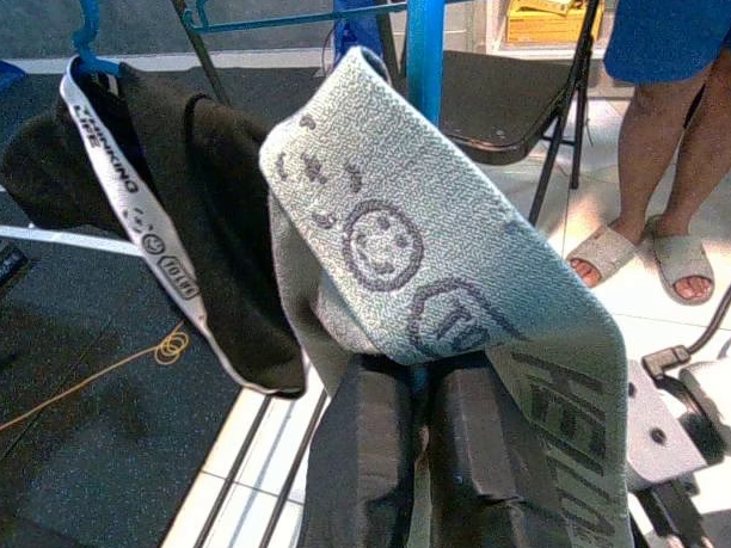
[request] What's the depth of the grey-green garment at (462, 291) in this frame? Use a full sentence.
[reply] Measured from the camera, the grey-green garment at (462, 291) is 67 millimetres away.
[request] Distance, the grey-green garment at (462, 291) to pixel (102, 533)? Use a full sentence.
[reply] Taking depth into account, the grey-green garment at (462, 291) and pixel (102, 533) are 1056 millimetres apart.
[request] Going by depth from the camera, is pixel (417, 160) the nearer one relative to pixel (79, 534)? Answer yes or no.
[reply] Yes.
[request] Estimate how far from the lens pixel (661, 258) is. Use a full sentence.
[reply] The distance from the camera to pixel (661, 258) is 1066 millimetres.
[request] Pixel (102, 533) vs pixel (595, 387), which is nearer the lens? Use a full sentence.
[reply] Out of pixel (102, 533) and pixel (595, 387), closest to the camera is pixel (595, 387).
[request] i need the depth for pixel (722, 151)
Use a full sentence.
[reply] Measured from the camera, pixel (722, 151) is 949 millimetres away.
[request] Range to pixel (356, 59)? Use a full sentence.
[reply] Looking through the camera, pixel (356, 59) is about 67 millimetres away.
